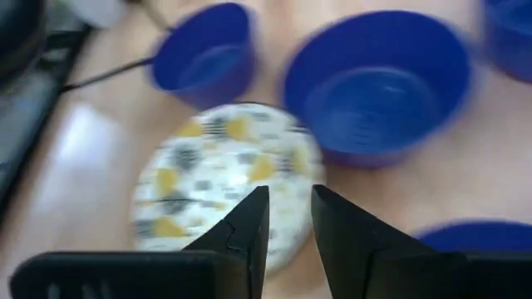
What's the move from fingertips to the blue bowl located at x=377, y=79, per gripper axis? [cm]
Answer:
8.3 cm right, 3.6 cm up, 13.9 cm forward
